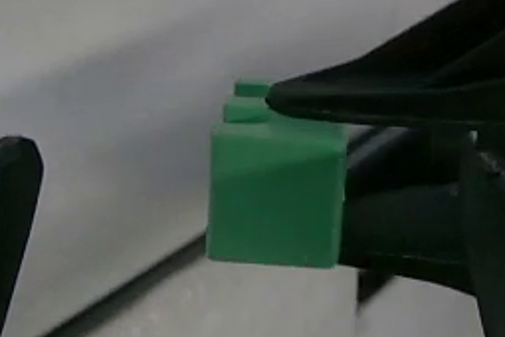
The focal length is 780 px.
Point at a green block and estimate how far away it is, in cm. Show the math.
Location: (278, 169)
Endpoints: (272, 265), (281, 118)
Size in pixels = √((281 - 272)² + (265 - 118)²) = 147 px
Real size ≈ 3.3 cm
Distance from the camera = focal length × real size / size in pixels = 780 × 3.3 / 147 = 17.5 cm
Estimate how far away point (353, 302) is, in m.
0.592
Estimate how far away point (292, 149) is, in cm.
17.0
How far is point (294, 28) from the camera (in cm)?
53.7
